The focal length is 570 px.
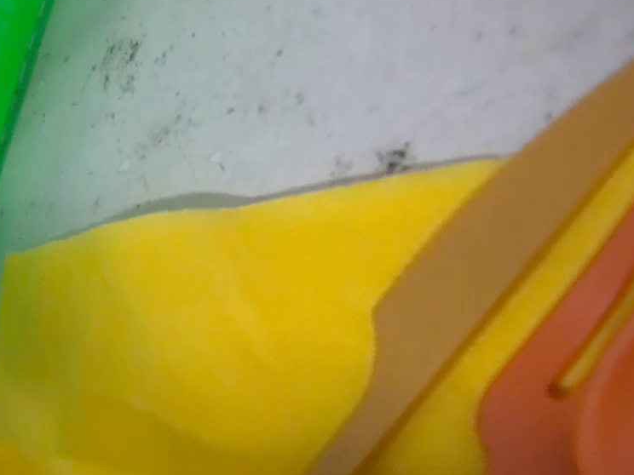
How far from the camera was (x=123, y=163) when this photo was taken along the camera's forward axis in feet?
0.498

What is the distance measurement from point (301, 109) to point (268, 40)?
2.1 cm

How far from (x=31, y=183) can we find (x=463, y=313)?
0.479 feet

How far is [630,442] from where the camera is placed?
74 mm

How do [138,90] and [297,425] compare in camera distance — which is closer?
[297,425]

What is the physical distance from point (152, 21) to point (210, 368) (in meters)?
0.100

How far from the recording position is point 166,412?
114 mm

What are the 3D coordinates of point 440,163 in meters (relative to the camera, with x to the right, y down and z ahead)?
(0.018, -0.011, 0.104)

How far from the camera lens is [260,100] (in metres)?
0.130

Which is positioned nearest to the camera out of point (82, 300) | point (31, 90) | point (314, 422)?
point (314, 422)

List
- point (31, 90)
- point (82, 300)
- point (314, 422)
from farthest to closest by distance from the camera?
point (31, 90)
point (82, 300)
point (314, 422)

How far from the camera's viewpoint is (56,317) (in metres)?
0.142

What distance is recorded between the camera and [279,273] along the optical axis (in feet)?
0.355

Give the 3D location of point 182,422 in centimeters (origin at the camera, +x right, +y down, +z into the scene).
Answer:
(-2.7, 3.5, 11.1)

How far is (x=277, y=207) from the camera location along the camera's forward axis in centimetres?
11.3

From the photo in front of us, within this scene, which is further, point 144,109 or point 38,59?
point 38,59

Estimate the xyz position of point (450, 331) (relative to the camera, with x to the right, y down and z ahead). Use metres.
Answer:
(0.018, 0.013, 0.090)

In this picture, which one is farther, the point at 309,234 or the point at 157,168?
the point at 157,168

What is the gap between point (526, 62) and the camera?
0.336 feet

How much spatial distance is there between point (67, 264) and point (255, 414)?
2.86 inches

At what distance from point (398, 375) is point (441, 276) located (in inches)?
0.60

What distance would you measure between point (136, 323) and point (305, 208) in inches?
1.84

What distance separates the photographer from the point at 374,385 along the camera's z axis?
9.3cm
